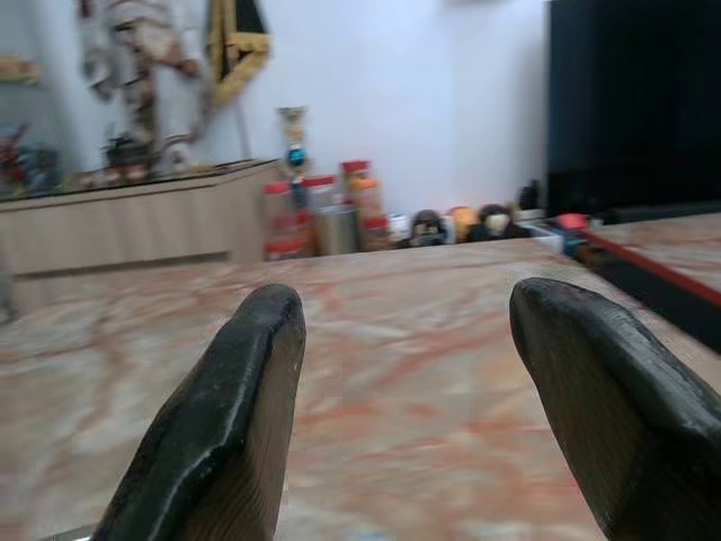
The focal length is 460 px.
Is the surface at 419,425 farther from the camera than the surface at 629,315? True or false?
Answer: True.
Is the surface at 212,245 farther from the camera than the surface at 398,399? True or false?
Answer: True.
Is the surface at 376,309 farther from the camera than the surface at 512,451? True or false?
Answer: True.
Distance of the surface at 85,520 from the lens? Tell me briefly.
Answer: The surface at 85,520 appears at a camera distance of 29.1cm.
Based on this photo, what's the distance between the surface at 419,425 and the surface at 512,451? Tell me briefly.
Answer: The surface at 419,425 and the surface at 512,451 are 6.9cm apart.
